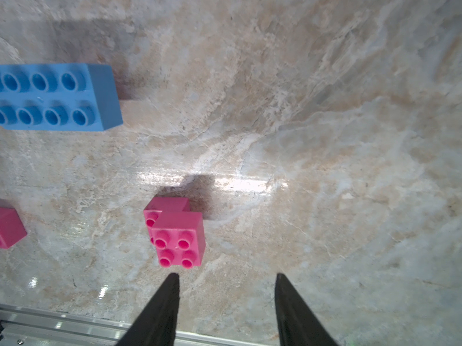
[request] An arm moving in from the image's right side grabs the first object it reaches horizontally. Which is it, the red stepped lego assembly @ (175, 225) or the blue brick @ (44, 96)?
[reply] The red stepped lego assembly.
[request] Taking x as the pixel column, increasing rightward, which object would argmin over x return: the blue brick @ (44, 96) or the red stepped lego assembly?
[reply] The blue brick.
[request] If the photo is cropped starting at the upper edge, would the red stepped lego assembly be removed before the blue brick @ (44, 96)?
[reply] No.
[request] Cutting a taut straight cable from the camera to each object, which object, the blue brick @ (44, 96) or the pink square brick @ (160, 204), gets the longer cable?
[reply] The pink square brick.
